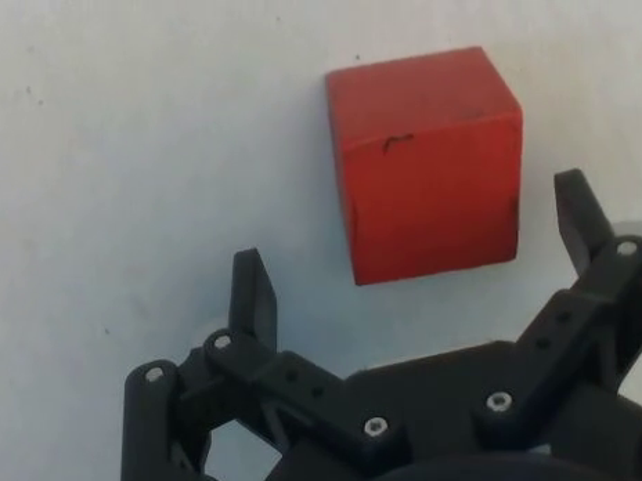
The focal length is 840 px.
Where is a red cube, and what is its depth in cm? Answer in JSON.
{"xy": [429, 125], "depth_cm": 23.7}
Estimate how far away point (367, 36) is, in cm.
26.7
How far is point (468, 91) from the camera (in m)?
0.248
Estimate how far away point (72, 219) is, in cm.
29.7
